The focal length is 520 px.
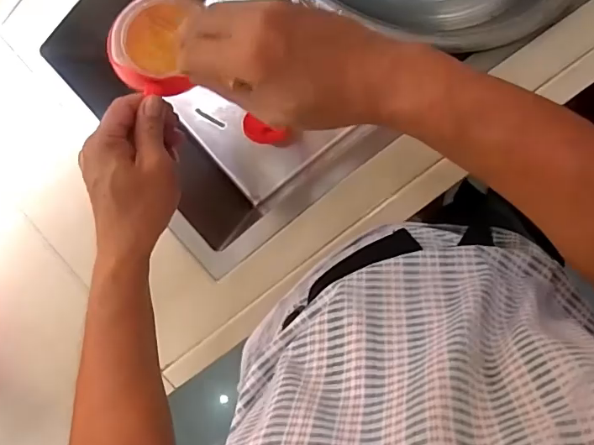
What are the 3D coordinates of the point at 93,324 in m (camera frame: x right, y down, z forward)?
(-0.157, 0.075, 0.372)

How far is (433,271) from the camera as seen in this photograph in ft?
1.151

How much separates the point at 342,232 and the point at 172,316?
23.9cm

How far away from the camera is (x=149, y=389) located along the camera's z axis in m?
0.386

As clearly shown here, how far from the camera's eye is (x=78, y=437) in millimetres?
364

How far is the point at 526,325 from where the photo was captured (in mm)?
285

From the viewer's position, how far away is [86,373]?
1.223 ft

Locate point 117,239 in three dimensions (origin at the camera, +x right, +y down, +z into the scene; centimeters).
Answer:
(-13.3, 0.9, 36.8)

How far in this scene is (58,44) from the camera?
0.569 metres

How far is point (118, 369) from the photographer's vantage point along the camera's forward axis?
0.364 m

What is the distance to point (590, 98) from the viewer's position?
1018 mm

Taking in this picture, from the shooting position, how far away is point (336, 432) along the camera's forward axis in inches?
9.72

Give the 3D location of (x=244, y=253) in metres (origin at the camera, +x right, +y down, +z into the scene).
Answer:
(-0.060, 0.036, 0.595)
